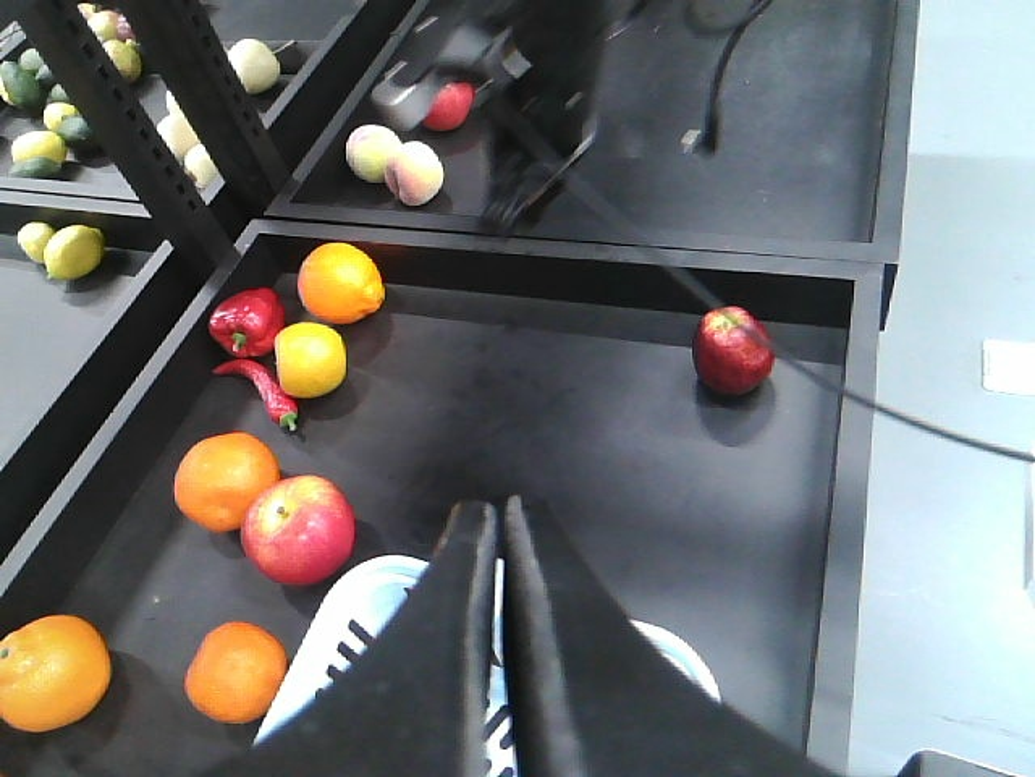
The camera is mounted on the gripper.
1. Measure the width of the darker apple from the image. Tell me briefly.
About 69 millimetres across.
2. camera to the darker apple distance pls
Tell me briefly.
I'd estimate 713 millimetres.
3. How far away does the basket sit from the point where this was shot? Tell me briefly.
That's 595 millimetres.
